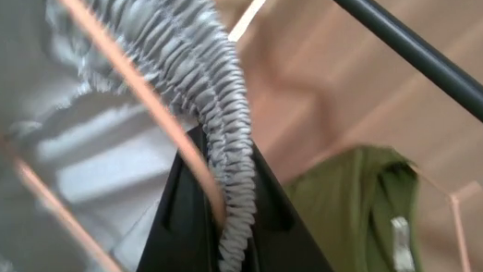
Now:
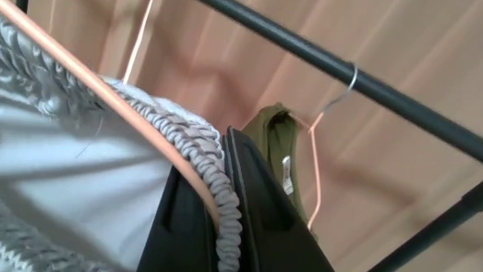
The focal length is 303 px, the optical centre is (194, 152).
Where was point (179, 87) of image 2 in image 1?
[265, 96]
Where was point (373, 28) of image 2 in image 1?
out of view
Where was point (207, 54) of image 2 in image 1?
[309, 68]
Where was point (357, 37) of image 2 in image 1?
out of view
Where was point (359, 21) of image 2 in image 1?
out of view
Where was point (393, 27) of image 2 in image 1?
out of view
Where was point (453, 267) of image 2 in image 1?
out of view
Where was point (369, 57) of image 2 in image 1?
out of view
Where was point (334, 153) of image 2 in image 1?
[427, 213]
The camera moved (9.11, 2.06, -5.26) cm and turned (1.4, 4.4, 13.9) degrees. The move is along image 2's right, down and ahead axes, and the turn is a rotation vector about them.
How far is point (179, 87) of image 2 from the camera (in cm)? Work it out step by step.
Same point in image 1: (265, 96)
Lens distortion: small
With the camera's turn undone = (265, 96) rotated by (-1.4, -4.4, -13.9) degrees = (227, 92)
Shift in x = 227 - 179 = 48 px
Pixels from centre = 227 - 194 = 33 px
Depth = (focal length * move right - pixels from centre * move ahead) / shift = (303 * 9.11 - 33 * (-5.26)) / 48 = (2760.33 - (-173.58)) / 48 = 2933.91 / 48 = 61.1 cm
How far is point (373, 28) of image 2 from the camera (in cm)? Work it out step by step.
Same point in image 1: out of view, so can't triangulate
Depth by eye ≈ 47.2 cm
